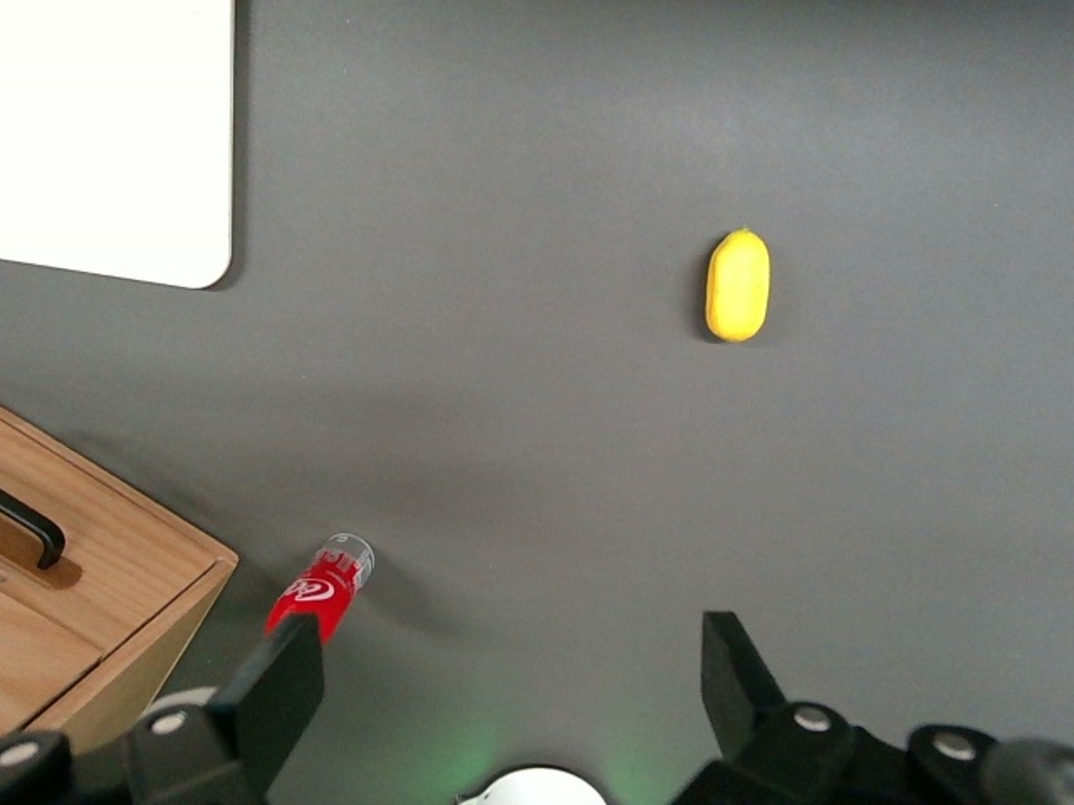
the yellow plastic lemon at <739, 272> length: 8.4 centimetres
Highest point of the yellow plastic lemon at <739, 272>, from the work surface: 5.1 centimetres
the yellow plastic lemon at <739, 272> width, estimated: 4.3 centimetres
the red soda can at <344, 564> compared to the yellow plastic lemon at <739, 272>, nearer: The yellow plastic lemon
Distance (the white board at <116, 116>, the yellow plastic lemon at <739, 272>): 51.3 centimetres
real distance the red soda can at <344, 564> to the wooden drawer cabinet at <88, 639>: 19.0 centimetres
